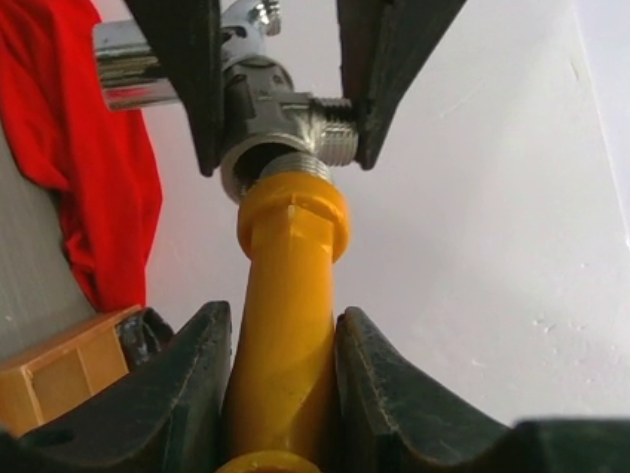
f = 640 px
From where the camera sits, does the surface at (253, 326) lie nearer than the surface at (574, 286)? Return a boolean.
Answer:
True
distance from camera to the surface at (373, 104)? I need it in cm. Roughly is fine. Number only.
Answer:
17
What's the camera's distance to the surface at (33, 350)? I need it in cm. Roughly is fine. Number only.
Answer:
49
